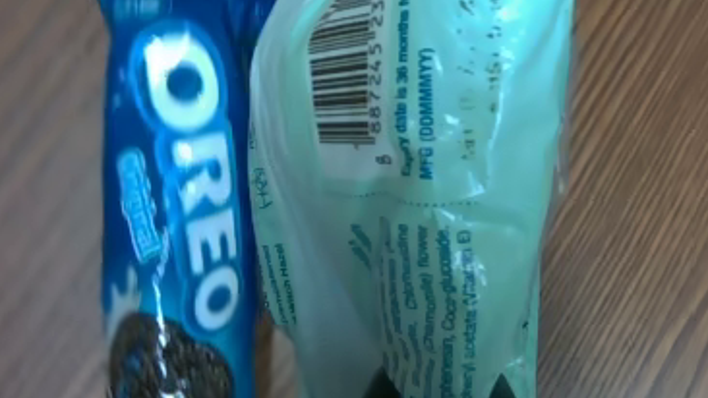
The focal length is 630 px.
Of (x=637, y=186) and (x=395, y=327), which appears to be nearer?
(x=395, y=327)

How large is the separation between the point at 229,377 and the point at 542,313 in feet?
0.365

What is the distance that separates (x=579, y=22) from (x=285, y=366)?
0.171 meters

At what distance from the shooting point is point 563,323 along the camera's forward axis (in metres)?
0.225

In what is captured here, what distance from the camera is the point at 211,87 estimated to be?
0.633ft

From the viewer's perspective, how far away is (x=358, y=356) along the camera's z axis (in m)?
0.099

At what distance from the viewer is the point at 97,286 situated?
228 millimetres

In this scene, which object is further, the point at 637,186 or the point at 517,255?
the point at 637,186

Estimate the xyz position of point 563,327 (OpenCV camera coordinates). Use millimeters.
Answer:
(78, 48, 225)

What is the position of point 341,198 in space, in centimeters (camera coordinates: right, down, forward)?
(-0.1, 0.0, 9.1)

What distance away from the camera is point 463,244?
78 millimetres

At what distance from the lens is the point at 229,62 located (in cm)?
19.7

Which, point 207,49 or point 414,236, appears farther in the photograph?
point 207,49

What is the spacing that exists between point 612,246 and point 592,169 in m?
0.030

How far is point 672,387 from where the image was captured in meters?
0.223

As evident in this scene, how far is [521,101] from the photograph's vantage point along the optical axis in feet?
0.262

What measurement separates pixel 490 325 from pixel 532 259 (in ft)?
0.036
